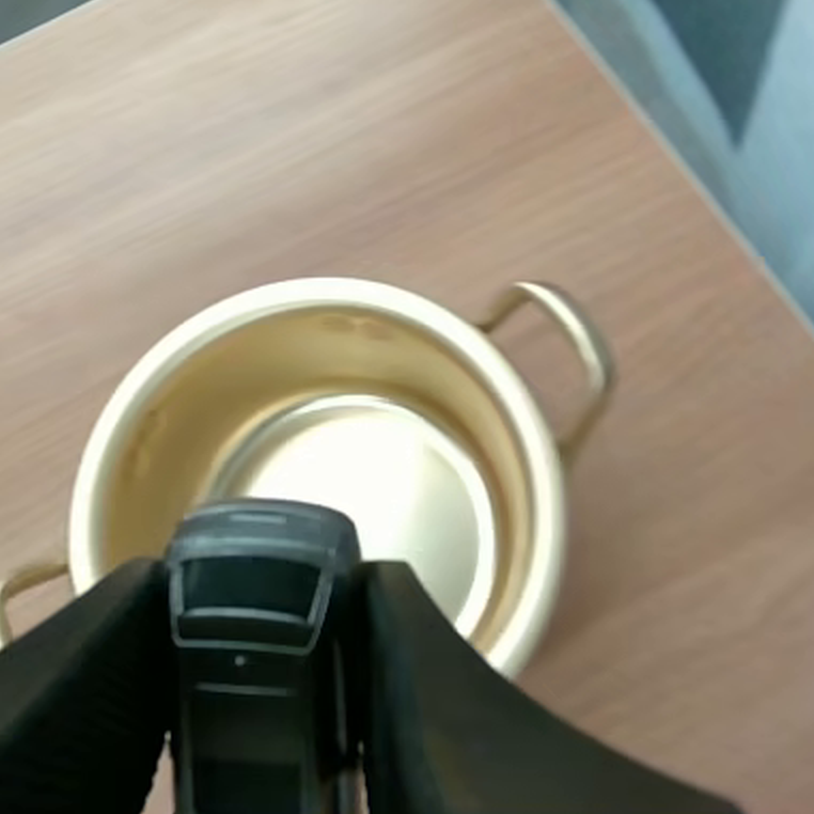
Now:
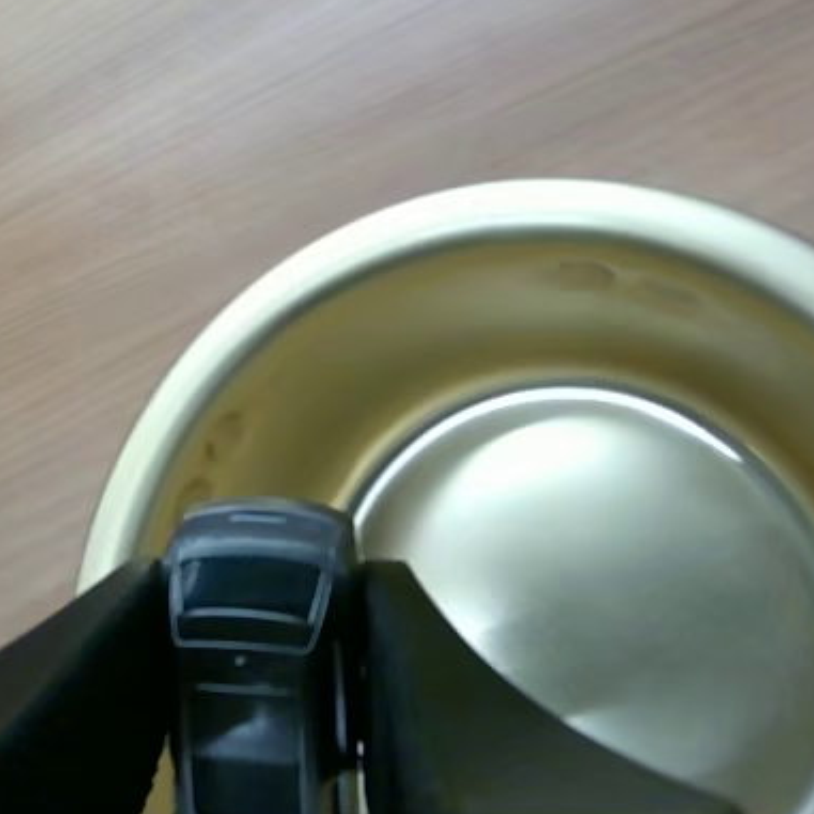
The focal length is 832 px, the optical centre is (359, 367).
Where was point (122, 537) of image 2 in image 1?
[96, 485]
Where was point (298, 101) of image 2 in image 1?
[157, 248]
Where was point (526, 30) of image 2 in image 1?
[298, 206]
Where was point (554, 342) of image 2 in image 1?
[329, 369]
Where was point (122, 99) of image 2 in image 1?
[26, 249]
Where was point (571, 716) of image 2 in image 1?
hidden
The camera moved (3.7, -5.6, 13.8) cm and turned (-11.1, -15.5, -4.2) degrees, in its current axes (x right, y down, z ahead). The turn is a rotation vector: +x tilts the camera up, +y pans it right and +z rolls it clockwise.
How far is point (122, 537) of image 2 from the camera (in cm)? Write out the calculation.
In image 1: (96, 485)
Lens distortion: small
With the camera's turn undone = (96, 485) rotated by (11.1, 15.5, 4.2) degrees = (329, 310)
Disparity in y = 310 - 537 = -227 px
Pixels from centre = 310 - 367 = -57 px
Depth = (focal length * move down - pixels from centre * move ahead) / disparity = (832 * (-5.6) - (-57) * 13.8) / (-227) = (-4659.2 - (-786.6)) / (-227) = -3872.6 / (-227) = 17.1 cm
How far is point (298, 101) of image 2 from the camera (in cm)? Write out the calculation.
In image 1: (157, 248)
Lens distortion: small
With the camera's turn undone = (157, 248) rotated by (11.1, 15.5, 4.2) degrees = (398, 75)
Disparity in x = 398 - 298 = 100 px
Pixels from centre = 398 - 359 = 39 px
Depth = (focal length * move right - pixels from centre * move ahead) / disparity = (832 * 3.7 - 39 * 13.8) / 100 = (3078.4 - 538.2) / 100 = 2540.2 / 100 = 25.4 cm
